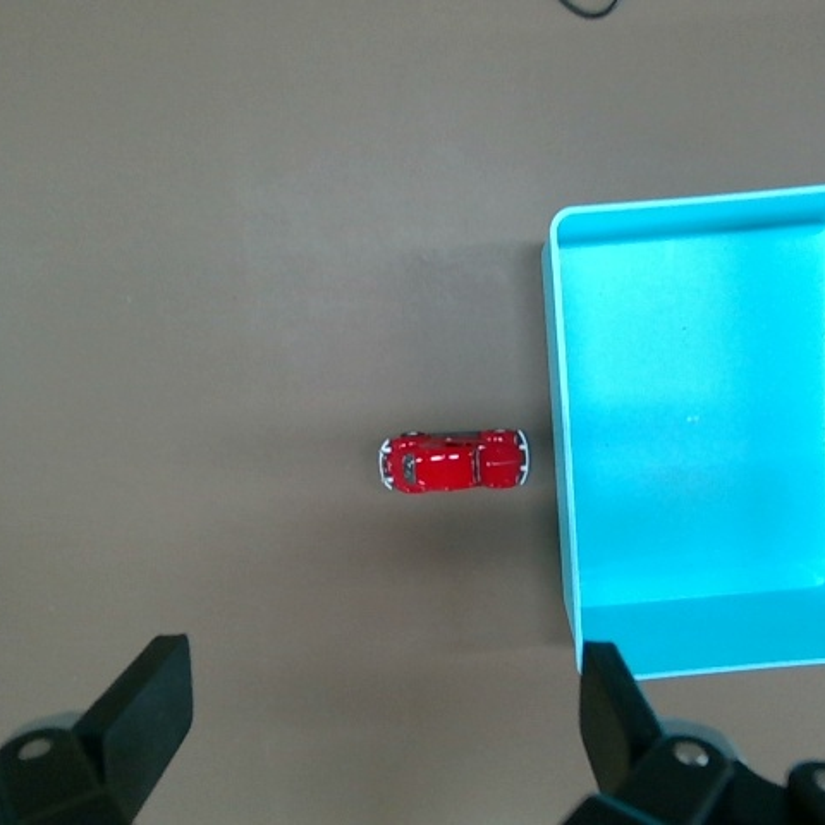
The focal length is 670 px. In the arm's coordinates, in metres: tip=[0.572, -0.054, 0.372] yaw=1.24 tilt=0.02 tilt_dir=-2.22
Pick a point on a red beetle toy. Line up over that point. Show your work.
Red beetle toy: at (452, 461)
Going straight down, the gripper lands at: (424, 446)
Error right in the picture ~ 0.021 m
Error up in the picture ~ -0.010 m
Picture right, in the arm's axes = (cos(yaw), sin(yaw)) = (cos(1.24), sin(1.24)) = (0.325, 0.946)
Picture up, in the arm's axes = (-sin(yaw), cos(yaw)) = (-0.946, 0.325)
Move = error right * picture right + error up * picture up = 0.021 * (0.325, 0.946) + (-0.010) * (-0.946, 0.325) = (0.016, 0.017) m
New position = tip + move = (0.572, -0.054) + (0.016, 0.017) = (0.588, -0.037) m
Length of the move = sqrt(0.016**2 + 0.017**2) = 0.023 m
Already lined up (within 0.02 m)? 0.023 >= 0.02, so no
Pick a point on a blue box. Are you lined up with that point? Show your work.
Blue box: at (561, 447)
Going straight down, the gripper lands at: (424, 446)
Error right in the picture ~ 0.098 m
Error up in the picture ~ 0.001 m
Picture right, in the arm's axes = (cos(yaw), sin(yaw)) = (cos(1.24), sin(1.24)) = (0.325, 0.946)
Picture up, in the arm's axes = (-sin(yaw), cos(yaw)) = (-0.946, 0.325)
Move = error right * picture right + error up * picture up = 0.098 * (0.325, 0.946) + 0.001 * (-0.946, 0.325) = (0.031, 0.093) m
New position = tip + move = (0.572, -0.054) + (0.031, 0.093) = (0.603, 0.039) m
Length of the move = sqrt(0.031**2 + 0.093**2) = 0.098 m
Lined up (within 0.02 m)? 0.098 >= 0.02, so no
